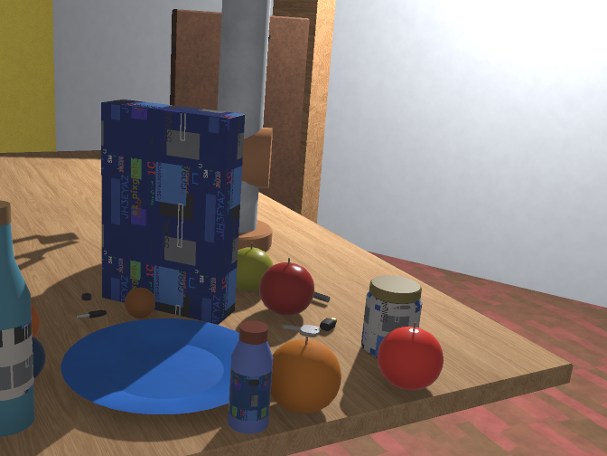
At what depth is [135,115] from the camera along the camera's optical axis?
0.951 metres

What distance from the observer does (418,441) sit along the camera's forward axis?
207.3cm

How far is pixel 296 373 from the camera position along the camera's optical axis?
2.462 feet

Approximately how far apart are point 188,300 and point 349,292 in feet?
0.917

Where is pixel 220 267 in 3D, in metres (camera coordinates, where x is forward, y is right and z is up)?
(0.965, -0.113, -0.054)

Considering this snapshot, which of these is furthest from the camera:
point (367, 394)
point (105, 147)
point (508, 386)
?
point (105, 147)

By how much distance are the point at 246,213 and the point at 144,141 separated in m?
0.360

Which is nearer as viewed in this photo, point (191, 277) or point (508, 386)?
point (508, 386)

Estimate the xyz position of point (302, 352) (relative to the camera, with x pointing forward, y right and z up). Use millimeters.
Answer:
(764, -2, -134)

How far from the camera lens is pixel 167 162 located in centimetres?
95.3

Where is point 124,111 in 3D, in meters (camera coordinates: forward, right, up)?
(0.956, -0.243, 0.157)

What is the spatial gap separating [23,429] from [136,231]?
0.352 metres

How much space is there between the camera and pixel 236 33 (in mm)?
1204

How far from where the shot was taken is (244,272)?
108.1cm

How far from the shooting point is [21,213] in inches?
56.08

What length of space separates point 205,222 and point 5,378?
35.1 cm

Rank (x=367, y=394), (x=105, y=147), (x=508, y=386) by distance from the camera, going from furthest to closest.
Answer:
(x=105, y=147), (x=508, y=386), (x=367, y=394)

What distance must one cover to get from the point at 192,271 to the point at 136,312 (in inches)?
3.71

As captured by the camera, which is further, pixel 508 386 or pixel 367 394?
pixel 508 386

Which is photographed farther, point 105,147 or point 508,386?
point 105,147

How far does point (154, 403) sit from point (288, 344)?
159 mm

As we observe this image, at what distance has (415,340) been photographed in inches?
32.72

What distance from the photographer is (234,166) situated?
3.121 feet
